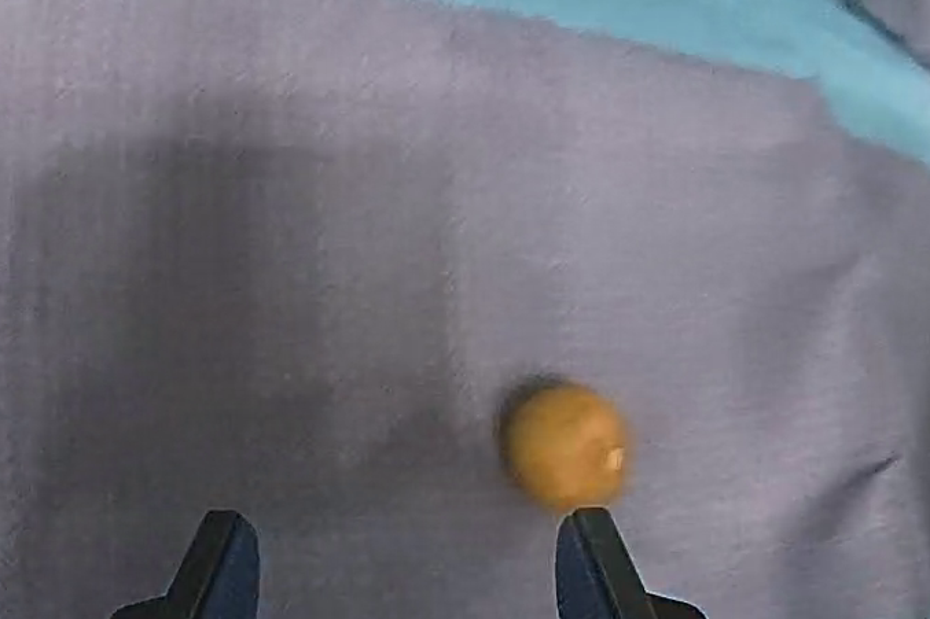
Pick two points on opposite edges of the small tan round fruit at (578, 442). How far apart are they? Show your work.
True size ≈ 2.7 cm
Edge pixels: (503, 458), (629, 433)
Size in the image = √((629 - 503)² + (458 - 433)²) = 128 px
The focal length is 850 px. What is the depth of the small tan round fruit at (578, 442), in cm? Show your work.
Depth = focal length × true size / size in the image = 850 × 2.7 / 128 = 17.9 cm
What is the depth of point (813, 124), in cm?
23.5
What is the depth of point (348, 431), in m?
0.172
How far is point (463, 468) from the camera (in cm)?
17.9
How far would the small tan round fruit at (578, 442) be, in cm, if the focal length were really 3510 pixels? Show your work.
Depth = focal length × true size / size in the image = 3510 × 2.7 / 128 = 74.0 cm
